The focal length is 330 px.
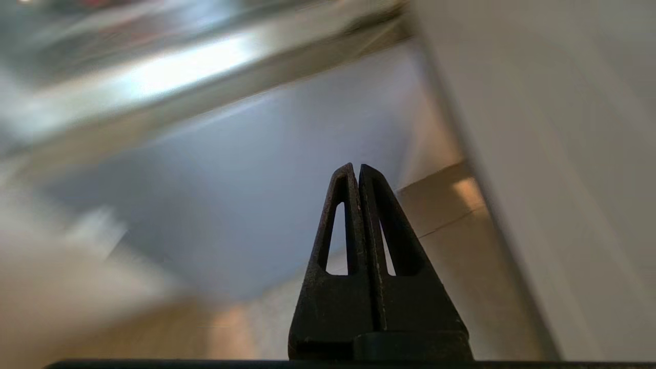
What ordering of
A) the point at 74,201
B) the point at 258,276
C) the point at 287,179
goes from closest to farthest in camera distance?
the point at 74,201 → the point at 287,179 → the point at 258,276

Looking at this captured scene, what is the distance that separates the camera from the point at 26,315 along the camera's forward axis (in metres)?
0.697

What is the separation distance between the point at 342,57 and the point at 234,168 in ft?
0.770

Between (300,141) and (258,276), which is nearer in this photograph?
(300,141)

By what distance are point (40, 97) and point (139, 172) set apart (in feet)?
0.430

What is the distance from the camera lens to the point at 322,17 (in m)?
0.463

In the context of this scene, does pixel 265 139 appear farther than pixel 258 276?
No

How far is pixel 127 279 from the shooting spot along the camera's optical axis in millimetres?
780

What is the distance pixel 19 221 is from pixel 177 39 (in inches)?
15.21

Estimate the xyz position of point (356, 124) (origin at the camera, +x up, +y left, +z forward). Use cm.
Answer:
(10.5, -5.2, 59.2)

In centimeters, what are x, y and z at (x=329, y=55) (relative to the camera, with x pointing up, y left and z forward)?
(18.0, -0.2, 46.8)

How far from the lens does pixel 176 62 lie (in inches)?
16.55

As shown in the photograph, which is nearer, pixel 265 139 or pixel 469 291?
pixel 265 139

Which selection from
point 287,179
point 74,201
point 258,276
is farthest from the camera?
point 258,276

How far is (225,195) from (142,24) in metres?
0.275

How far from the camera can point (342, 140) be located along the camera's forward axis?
611 mm

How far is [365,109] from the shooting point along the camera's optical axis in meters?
0.571

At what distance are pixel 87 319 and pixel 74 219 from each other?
563 millimetres

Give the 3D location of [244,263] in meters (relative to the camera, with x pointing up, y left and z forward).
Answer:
(-0.197, 0.206, 0.818)

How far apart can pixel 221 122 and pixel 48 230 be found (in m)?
0.377

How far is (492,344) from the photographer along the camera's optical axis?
0.968m

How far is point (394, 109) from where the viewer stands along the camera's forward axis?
616mm

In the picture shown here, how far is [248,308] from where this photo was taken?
1055 millimetres
